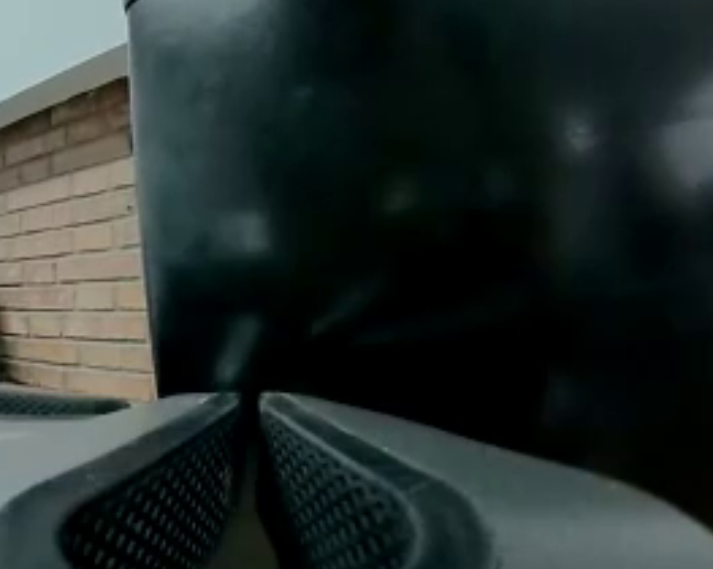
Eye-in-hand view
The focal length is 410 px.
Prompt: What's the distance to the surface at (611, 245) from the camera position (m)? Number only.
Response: 0.125

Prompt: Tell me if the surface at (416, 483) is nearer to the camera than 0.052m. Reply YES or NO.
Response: NO.

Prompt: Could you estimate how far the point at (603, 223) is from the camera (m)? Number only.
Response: 0.125

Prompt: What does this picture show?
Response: A gripper's textured fingertips are up close to a large, shiny black surface, with a brick wall and pale sky off to the left.

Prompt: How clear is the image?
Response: It is rather soft and blurry, and the middle is very dark.

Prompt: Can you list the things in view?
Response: Gripper fingers, a glossy black surface, a brick wall and pale sky.

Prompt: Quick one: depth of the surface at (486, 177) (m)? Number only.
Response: 0.122

